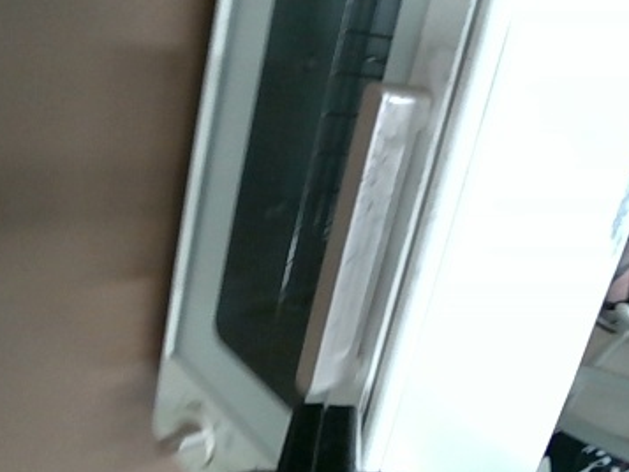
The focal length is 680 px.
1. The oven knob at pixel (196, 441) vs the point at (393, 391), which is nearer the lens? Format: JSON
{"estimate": "point at (393, 391)"}
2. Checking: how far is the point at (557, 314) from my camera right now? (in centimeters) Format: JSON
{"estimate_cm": 38}
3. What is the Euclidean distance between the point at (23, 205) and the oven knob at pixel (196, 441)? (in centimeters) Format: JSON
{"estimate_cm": 17}
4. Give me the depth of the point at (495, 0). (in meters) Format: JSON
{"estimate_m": 0.24}
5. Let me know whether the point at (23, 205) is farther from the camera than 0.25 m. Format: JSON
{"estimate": true}
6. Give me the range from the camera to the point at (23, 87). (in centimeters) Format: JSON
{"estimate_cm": 35}
